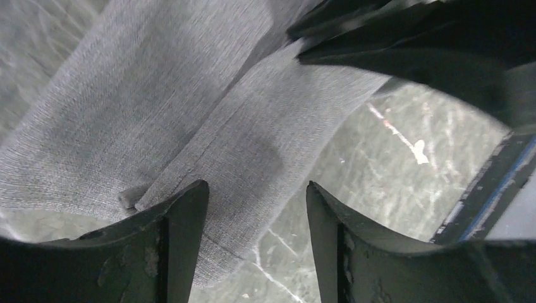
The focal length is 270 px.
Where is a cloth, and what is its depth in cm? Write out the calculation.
Position in the image: (181, 101)
Opposite edges: (80, 42), (284, 204)
Size in the image = √((284 - 80)² + (204 - 42)²) = 260 px
True size ≈ 13.3 cm
Distance = focal length × true size / size in the image = 270 × 13.3 / 260 = 13.8 cm
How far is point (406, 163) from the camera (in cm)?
26.7
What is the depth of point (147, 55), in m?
0.13
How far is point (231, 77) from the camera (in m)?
0.16
